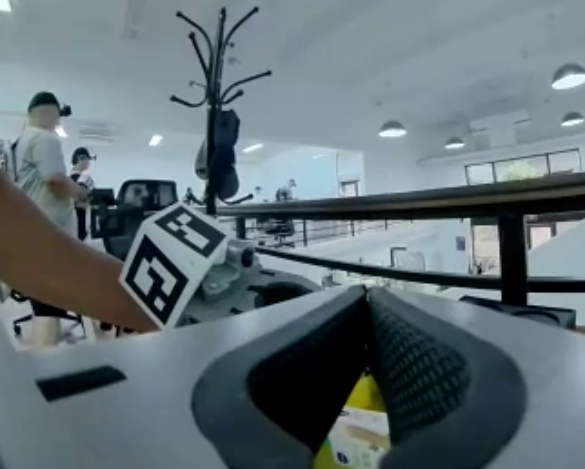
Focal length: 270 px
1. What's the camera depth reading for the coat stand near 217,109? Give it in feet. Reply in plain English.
Close to 2.0 feet.
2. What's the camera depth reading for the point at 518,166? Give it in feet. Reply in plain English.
Close to 12.3 feet.
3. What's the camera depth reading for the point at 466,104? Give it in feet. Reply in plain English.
Close to 10.9 feet.
